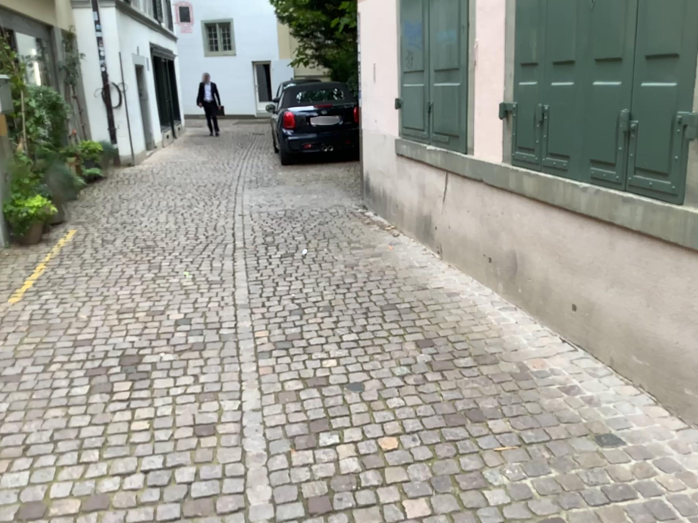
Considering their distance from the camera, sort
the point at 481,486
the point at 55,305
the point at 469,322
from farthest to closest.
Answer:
the point at 55,305
the point at 469,322
the point at 481,486

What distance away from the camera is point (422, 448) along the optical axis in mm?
2485

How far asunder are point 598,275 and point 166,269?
3.31 m

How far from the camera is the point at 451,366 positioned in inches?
124

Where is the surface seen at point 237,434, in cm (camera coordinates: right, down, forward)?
(-48, 74, 264)

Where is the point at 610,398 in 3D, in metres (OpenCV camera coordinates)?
(1.16, 0.61, 2.76)

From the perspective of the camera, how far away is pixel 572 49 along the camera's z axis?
3011 mm

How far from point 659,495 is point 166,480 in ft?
5.80

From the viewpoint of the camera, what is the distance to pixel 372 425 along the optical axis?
8.76 feet

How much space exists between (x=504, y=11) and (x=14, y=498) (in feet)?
11.4

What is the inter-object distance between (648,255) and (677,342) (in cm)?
39

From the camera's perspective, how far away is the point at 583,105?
2.99 metres

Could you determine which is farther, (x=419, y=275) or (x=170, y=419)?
(x=419, y=275)

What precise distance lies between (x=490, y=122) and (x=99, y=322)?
280 cm

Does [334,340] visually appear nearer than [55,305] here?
Yes

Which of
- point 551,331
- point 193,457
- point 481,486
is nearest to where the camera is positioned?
point 481,486

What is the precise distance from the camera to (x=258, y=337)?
3.63 meters

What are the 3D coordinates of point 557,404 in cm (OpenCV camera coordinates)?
(92, 63, 274)

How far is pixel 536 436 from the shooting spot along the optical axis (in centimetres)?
252

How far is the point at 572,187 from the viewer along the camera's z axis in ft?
10.3

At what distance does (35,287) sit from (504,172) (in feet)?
11.6

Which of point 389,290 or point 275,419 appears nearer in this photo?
point 275,419

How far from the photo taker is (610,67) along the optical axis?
9.07 ft
